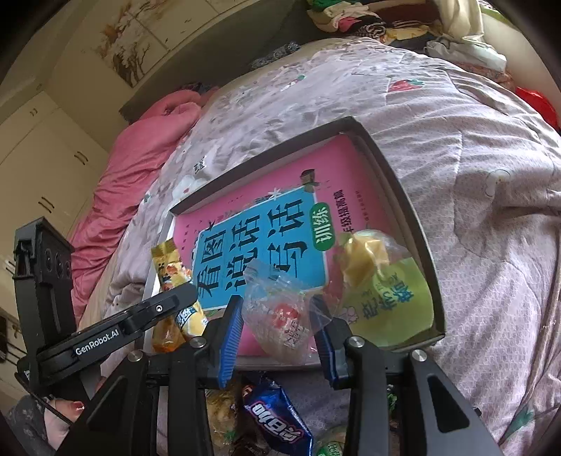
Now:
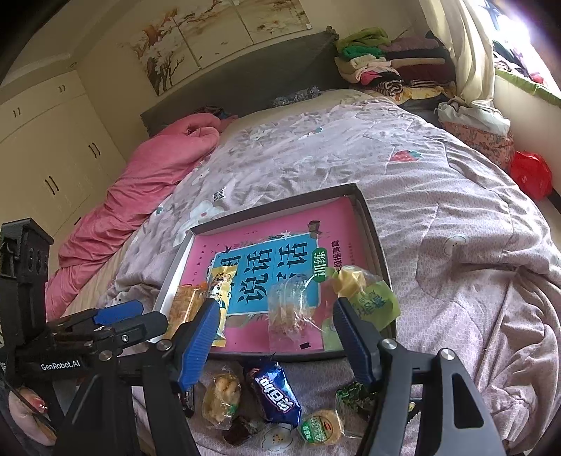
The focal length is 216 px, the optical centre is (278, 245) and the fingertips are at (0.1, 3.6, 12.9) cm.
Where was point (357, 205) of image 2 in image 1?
[359, 143]
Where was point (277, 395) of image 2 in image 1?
[278, 425]
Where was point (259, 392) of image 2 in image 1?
[255, 421]
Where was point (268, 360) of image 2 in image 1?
[260, 378]
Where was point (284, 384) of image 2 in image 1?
[286, 408]
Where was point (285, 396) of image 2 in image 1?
[288, 425]
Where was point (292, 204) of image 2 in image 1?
[279, 155]
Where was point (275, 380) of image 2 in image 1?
[273, 405]
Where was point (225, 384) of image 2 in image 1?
[216, 406]
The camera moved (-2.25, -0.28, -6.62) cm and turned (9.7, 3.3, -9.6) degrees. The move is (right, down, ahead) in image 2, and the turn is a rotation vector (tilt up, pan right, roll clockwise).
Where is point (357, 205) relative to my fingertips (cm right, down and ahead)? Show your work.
Match in image 1: (359, 143)
Lens distortion: too large to triangulate
Depth ≈ 27.9 cm
Right of the camera ≈ 10.9 cm
Down from the camera ≈ -5.5 cm
From the fingertips = (right, down, depth) - fingertips = (10.9, -5.5, 27.9) - (0.1, 3.6, 12.9) = (10.8, -9.1, 15.0) cm
Is that point where the fingertips would close? no
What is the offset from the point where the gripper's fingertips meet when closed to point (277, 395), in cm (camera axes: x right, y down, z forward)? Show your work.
Match in image 1: (278, 425)
Lens distortion: too large to triangulate
Depth ≈ 13.8 cm
Right of the camera ≈ 0.0 cm
Down from the camera ≈ 11.7 cm
From the fingertips = (right, down, depth) - fingertips = (0.0, 11.7, 13.8) - (0.1, 3.6, 12.9) = (-0.1, 8.1, 0.9) cm
Is that point where the fingertips would close? no
